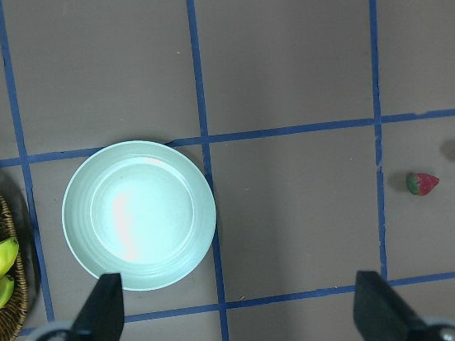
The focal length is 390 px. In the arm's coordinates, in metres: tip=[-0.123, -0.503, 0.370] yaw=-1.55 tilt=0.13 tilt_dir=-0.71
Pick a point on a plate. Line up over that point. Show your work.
Plate: pixel (140, 215)
Spot straight below the gripper: (203, 187)
Gap right in the picture ≈ -0.083 m
Gap up in the picture ≈ -0.038 m
Picture right, in the arm's axes = (cos(yaw), sin(yaw)) = (cos(-1.55), sin(-1.55)) = (0.021, -1.000)
Picture up, in the arm's axes = (-sin(yaw), cos(yaw)) = (1.000, 0.021)
Move = gap right × picture right + gap up × picture up = -0.083 × (0.021, -1.000) + (-0.038) × (1.000, 0.021) = (-0.040, 0.082) m
Target = tip + move = (-0.123, -0.503) + (-0.040, 0.082) = (-0.163, -0.421) m
Distance to move = √((-0.040)² + 0.082²) = 0.091 m
Lined up before the move (within 0.02 m)? 0.091 ≥ 0.02, so no
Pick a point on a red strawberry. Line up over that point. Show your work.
Red strawberry: pixel (421, 183)
Spot straight below the gripper: (203, 187)
Gap right in the picture ≈ 0.292 m
Gap up in the picture ≈ -0.003 m
Picture right, in the arm's axes = (cos(yaw), sin(yaw)) = (cos(-1.55), sin(-1.55)) = (0.021, -1.000)
Picture up, in the arm's axes = (-sin(yaw), cos(yaw)) = (1.000, 0.021)
Move = gap right × picture right + gap up × picture up = 0.292 × (0.021, -1.000) + (-0.003) × (1.000, 0.021) = (0.003, -0.292) m
Target = tip + move = (-0.123, -0.503) + (0.003, -0.292) = (-0.120, -0.795) m
Distance to move = √(0.003² + (-0.292)²) = 0.292 m
Lined up before the move (within 0.02 m)? 0.292 ≥ 0.02, so no
